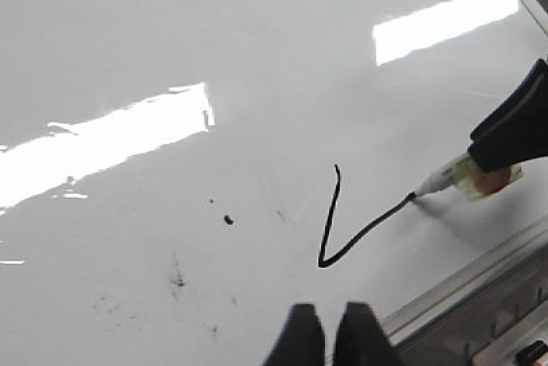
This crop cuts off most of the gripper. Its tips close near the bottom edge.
How far apart sideways are the gripper tips and the whiteboard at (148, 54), and in what direction? Answer: 118 mm to the left
How far is the whiteboard beyond where the jaws currently end, along the gripper axis? Answer: 352 mm
